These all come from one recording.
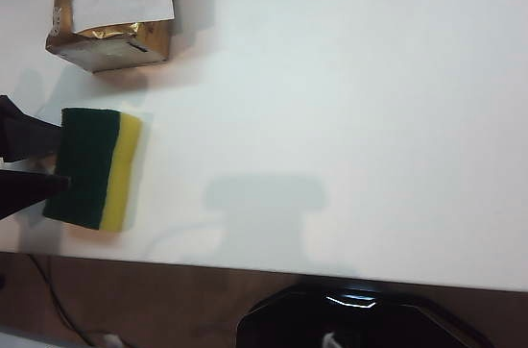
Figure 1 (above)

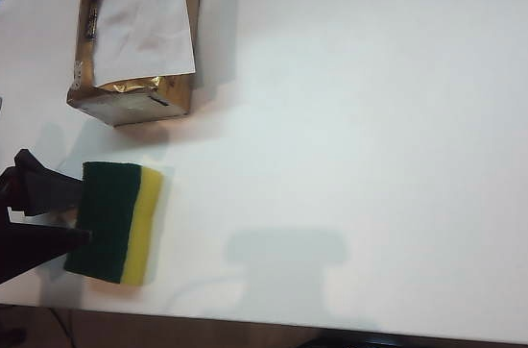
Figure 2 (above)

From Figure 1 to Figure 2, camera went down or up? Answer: Up
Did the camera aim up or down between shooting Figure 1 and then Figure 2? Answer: Up
